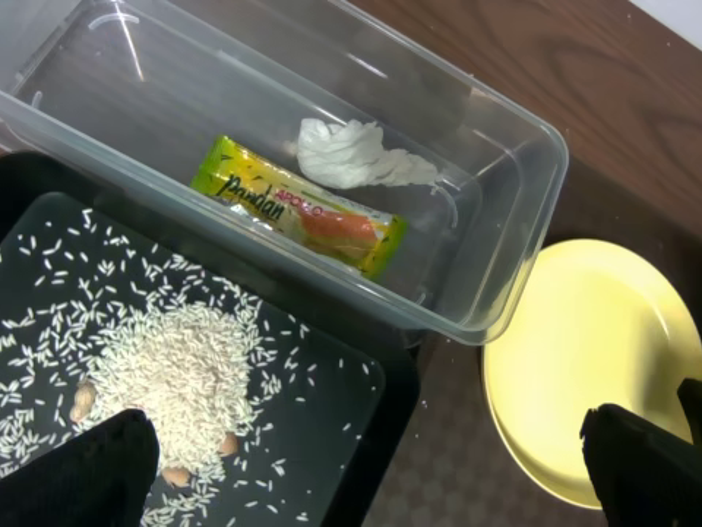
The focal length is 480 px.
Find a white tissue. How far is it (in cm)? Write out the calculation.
Location: (344, 160)
Endpoints: (297, 152), (420, 157)
Span in pixels = √((420 − 297)² + (157 − 152)²) = 123 px
Actual span ≈ 8.3 cm
Depth = focal length × actual span ÷ span in pixels = 480 × 8.3 ÷ 123 = 32.4 cm
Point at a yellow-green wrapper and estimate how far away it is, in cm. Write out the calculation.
Location: (351, 233)
Endpoints: (207, 158), (394, 252)
Span in pixels = √((394 − 207)² + (252 − 158)²) = 209 px
Actual span ≈ 13.3 cm
Depth = focal length × actual span ÷ span in pixels = 480 × 13.3 ÷ 209 = 30.5 cm
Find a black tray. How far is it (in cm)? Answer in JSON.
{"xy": [27, 195], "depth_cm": 28.1}
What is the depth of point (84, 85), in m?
0.306
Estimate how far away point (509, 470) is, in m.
0.325
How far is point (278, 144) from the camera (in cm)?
32.9
